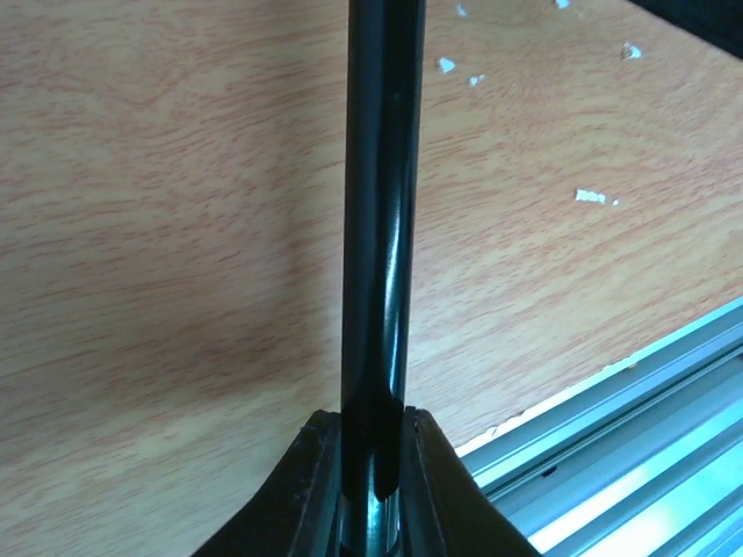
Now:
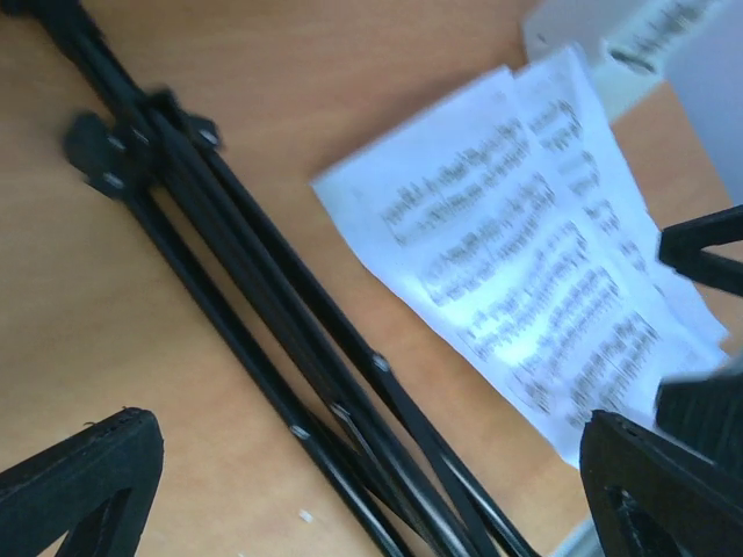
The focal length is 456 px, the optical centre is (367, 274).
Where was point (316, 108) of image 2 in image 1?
out of view
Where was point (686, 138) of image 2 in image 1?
out of view
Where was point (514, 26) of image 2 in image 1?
out of view
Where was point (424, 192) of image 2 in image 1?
out of view
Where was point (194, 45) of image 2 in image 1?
out of view
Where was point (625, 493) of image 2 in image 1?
on the gripper
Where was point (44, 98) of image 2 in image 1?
out of view
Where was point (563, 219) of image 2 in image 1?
out of view
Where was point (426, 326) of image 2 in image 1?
out of view
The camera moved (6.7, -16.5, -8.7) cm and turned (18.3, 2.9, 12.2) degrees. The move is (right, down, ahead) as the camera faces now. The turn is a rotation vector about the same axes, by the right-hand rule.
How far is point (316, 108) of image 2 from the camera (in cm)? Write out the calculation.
Match in image 1: out of view, so can't triangulate
Depth by eye ≈ 30.2 cm
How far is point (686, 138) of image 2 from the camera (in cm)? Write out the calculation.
Match in image 1: out of view, so can't triangulate
Depth by eye ≈ 50.4 cm
